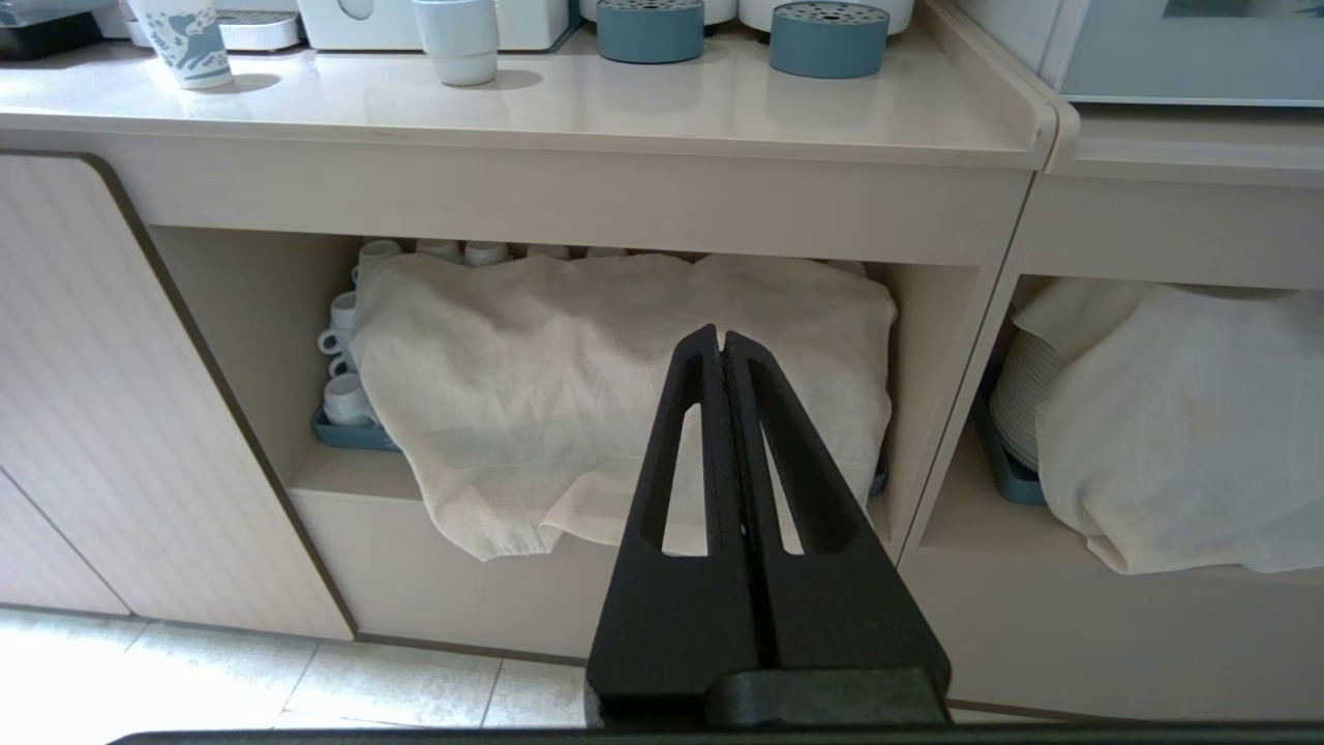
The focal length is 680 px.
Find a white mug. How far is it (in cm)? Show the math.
Pixel: (347, 407)
Opposite edges: (334, 378), (355, 425)
Apparent size = sqrt((355 - 334)**2 + (425 - 378)**2) = 51 px
Physical size ~ 7.5 cm
Distance = focal length * physical size / apparent size = 680 * 7.5 / 51 = 100.0 cm
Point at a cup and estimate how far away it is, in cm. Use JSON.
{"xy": [200, 55], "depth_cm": 66.7}
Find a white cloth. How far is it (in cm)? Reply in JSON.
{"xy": [512, 353], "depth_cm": 88.7}
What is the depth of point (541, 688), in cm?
112.4
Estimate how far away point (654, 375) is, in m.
0.832
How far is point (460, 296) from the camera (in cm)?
93.3
